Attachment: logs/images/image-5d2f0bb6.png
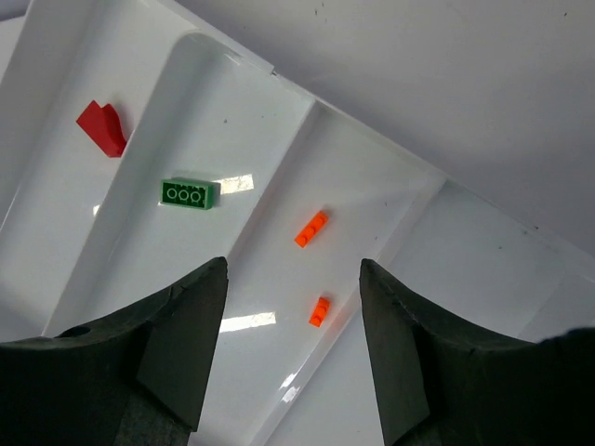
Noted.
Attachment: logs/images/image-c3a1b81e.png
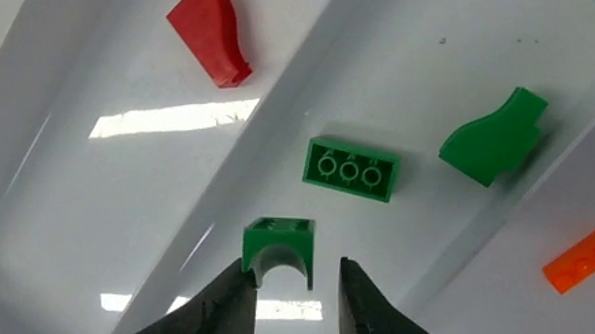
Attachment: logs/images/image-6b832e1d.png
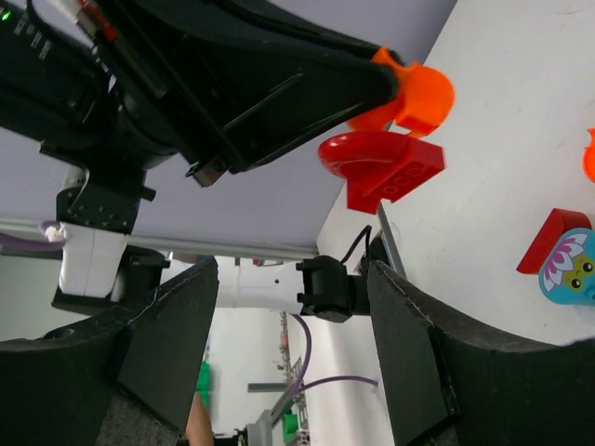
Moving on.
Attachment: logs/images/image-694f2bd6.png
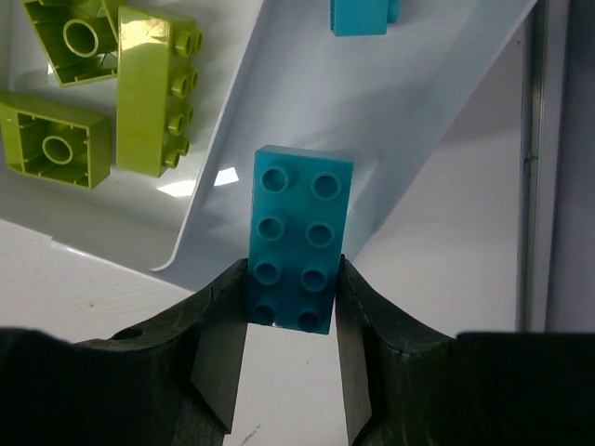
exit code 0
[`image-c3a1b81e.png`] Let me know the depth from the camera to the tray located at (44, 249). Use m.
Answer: Roughly 0.241 m.
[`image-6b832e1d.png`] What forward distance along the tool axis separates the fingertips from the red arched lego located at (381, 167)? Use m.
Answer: 0.028 m along the approach axis.
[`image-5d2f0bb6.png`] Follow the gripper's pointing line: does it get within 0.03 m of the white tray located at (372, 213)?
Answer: Nope
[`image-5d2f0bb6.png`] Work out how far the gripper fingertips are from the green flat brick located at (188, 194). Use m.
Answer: 0.113 m, roughly.
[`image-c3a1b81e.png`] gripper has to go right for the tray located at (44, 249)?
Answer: Nope
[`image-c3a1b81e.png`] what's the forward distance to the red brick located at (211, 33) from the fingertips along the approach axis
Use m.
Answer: Roughly 0.083 m.
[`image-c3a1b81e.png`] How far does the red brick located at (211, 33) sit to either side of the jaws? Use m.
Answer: About 0.031 m left, I think.
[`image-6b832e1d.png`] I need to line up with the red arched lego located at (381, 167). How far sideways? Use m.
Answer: About 0.035 m right, I think.
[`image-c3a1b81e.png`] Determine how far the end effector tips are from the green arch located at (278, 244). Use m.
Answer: About 0.009 m from the green arch located at (278, 244).
